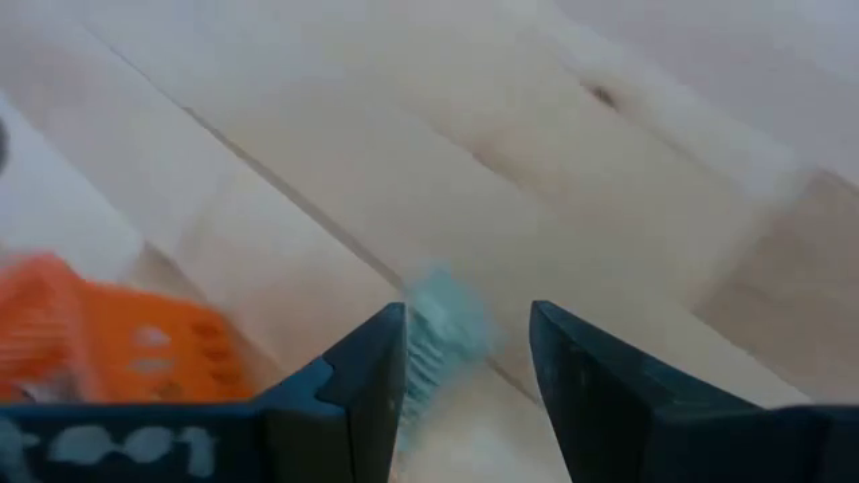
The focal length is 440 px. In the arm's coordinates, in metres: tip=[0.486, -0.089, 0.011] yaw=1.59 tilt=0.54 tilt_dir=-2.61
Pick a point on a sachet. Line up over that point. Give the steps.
Sachet: at (435, 311)
Going straight down, the gripper lands at: (480, 319)
Error right in the picture ≈ -0.012 m
Error up in the picture ≈ 0.002 m
Picture right, in the arm's axes = (cos(yaw), sin(yaw)) = (cos(1.59), sin(1.59)) = (-0.019, 1.000)
Picture up, in the arm's axes = (-sin(yaw), cos(yaw)) = (-1.000, -0.019)
Move = error right × picture right + error up × picture up = -0.012 × (-0.019, 1.000) + 0.002 × (-1.000, -0.019) = (-0.002, -0.012) m
Goal = tip + move = (0.486, -0.089) + (-0.002, -0.012) = (0.484, -0.101) m
Distance to move = √((-0.002)² + (-0.012)²) = 0.012 m
Already lined up (within 0.02 m)? 0.012 < 0.02, so yes
